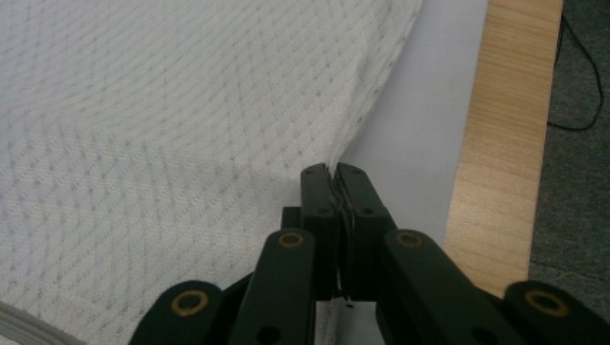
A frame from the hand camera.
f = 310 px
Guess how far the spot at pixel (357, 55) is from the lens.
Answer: 134 millimeters
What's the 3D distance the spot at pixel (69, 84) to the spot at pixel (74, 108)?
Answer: 18 millimeters
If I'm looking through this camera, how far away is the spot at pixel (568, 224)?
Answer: 711 millimeters
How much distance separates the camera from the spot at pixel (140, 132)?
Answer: 134 millimeters
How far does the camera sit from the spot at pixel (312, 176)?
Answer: 94 millimeters
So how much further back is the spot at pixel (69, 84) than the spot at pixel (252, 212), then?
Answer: 41 millimeters
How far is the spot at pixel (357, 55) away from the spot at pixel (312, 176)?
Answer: 68 millimeters
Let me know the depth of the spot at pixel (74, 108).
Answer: 140 millimeters
